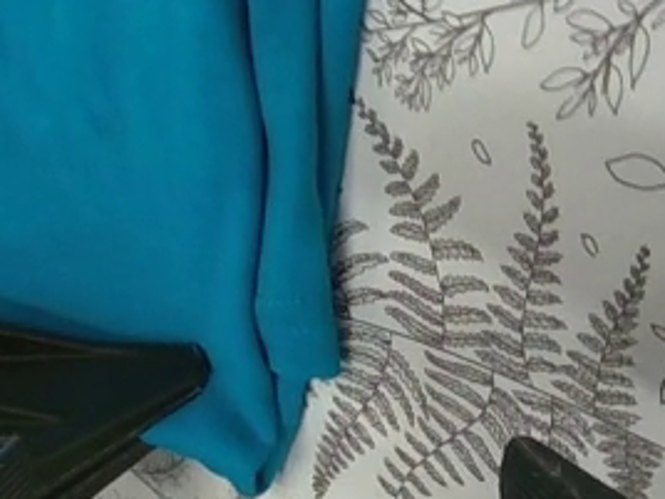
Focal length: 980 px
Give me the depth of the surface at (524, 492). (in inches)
5.6 in
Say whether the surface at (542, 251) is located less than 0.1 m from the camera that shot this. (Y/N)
N
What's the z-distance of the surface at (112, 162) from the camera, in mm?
236 mm
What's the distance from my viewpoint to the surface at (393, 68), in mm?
187 mm
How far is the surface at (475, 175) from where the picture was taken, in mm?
180 mm
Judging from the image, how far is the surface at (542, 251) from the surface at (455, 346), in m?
0.029 m
